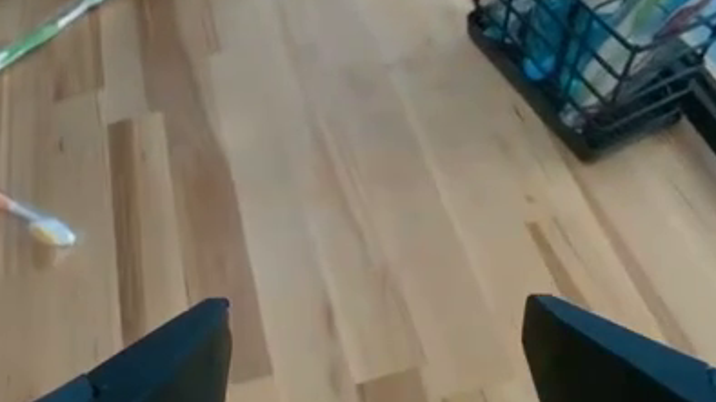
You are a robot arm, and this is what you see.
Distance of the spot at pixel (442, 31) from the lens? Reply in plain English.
The spot at pixel (442, 31) has a depth from the camera of 48.5 centimeters.
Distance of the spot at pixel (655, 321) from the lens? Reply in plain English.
The spot at pixel (655, 321) has a depth from the camera of 34.7 centimeters.
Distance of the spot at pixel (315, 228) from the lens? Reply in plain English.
The spot at pixel (315, 228) has a depth from the camera of 39.5 centimeters.
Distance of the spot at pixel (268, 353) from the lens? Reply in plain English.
The spot at pixel (268, 353) has a depth from the camera of 35.0 centimeters.
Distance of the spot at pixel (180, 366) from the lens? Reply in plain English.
The spot at pixel (180, 366) has a depth from the camera of 7.7 centimeters.
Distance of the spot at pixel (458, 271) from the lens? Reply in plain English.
The spot at pixel (458, 271) has a depth from the camera of 37.2 centimeters.
